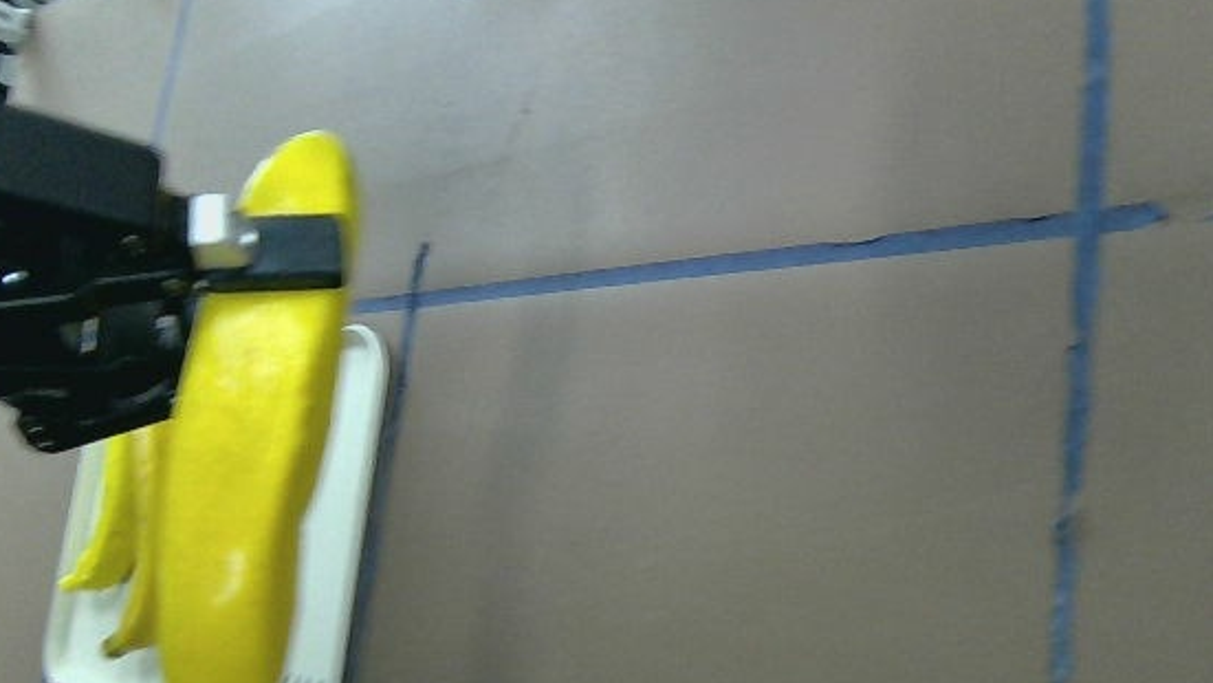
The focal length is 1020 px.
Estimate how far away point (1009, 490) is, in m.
0.388
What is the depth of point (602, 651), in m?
0.493
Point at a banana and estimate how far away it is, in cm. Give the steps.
Location: (104, 562)
Edges: (91, 589), (133, 464)
Apparent span = √((133 - 91)² + (589 - 464)²) = 132 px
Actual span ≈ 10.3 cm
Distance = focal length × actual span / apparent span = 1020 × 10.3 / 132 = 79.6 cm
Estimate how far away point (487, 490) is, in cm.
56.4
